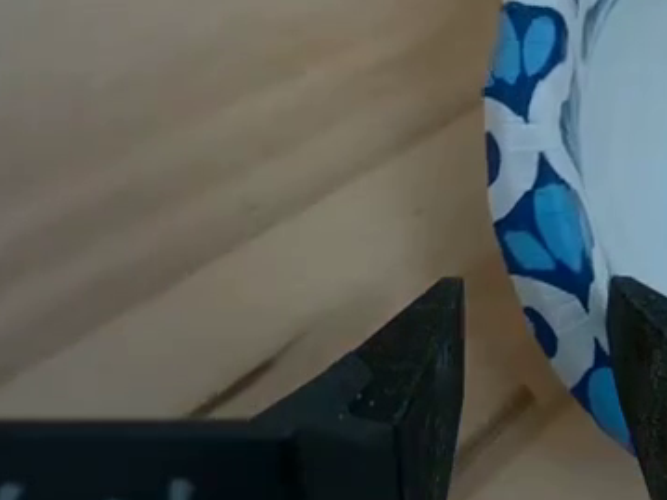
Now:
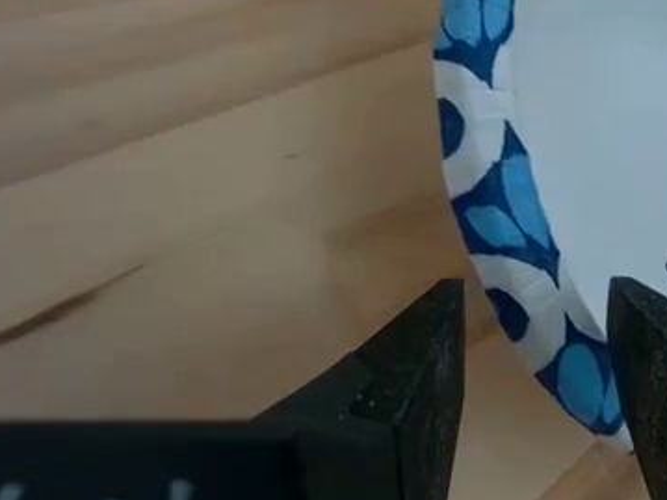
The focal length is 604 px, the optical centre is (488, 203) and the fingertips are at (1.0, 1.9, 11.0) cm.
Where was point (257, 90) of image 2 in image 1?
[379, 155]
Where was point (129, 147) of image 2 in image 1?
[284, 224]
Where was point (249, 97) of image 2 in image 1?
[375, 163]
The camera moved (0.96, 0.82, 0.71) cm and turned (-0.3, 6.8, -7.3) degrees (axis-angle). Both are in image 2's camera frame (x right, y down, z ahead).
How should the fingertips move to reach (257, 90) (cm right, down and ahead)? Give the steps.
Match in image 1: (379, 155)
Lens distortion: small
With the camera's turn undone = (379, 155) rotated by (0.3, -6.8, 7.3) degrees = (311, 132)
Disparity in x = 311 - 257 = 54 px
Pixels from centre = 311 - 488 = -177 px
Depth = (focal length * move right - pixels from centre * move ahead) / disparity = (604 * 0.96 - (-177) * 0.71) / 54 = (579.84 - (-125.67)) / 54 = 705.51 / 54 = 13.1 cm
Right of the camera = (x - centre x) * depth / focal length = (257 - 488) * 13.1 / 604 = -5.0 cm
Down from the camera = (y - centre y) * depth / focal length = (90 - 203) * 13.1 / 604 = -2.5 cm
Offset = (right, down, depth) - fingertips = (-5.0, -2.5, 13.1) - (1.0, 1.9, 11.0) = (-6.0, -4.4, 2.1) cm
Is that point where the fingertips would close? no
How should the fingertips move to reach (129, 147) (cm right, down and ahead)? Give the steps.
Match in image 1: (284, 224)
Lens distortion: small
With the camera's turn undone = (284, 224) rotated by (0.3, -6.8, 7.3) degrees = (200, 190)
Disparity in x = 200 - 129 = 71 px
Pixels from centre = 200 - 488 = -288 px
Depth = (focal length * move right - pixels from centre * move ahead) / disparity = (604 * 0.96 - (-288) * 0.71) / 71 = (579.84 - (-204.48)) / 71 = 784.32 / 71 = 11.0 cm
Right of the camera = (x - centre x) * depth / focal length = (129 - 488) * 11.0 / 604 = -6.5 cm
Down from the camera = (y - centre y) * depth / focal length = (147 - 203) * 11.0 / 604 = -1.0 cm
Offset = (right, down, depth) - fingertips = (-6.5, -1.0, 11.0) - (1.0, 1.9, 11.0) = (-7.5, -2.9, 0.0) cm
Is that point where the fingertips would close? no
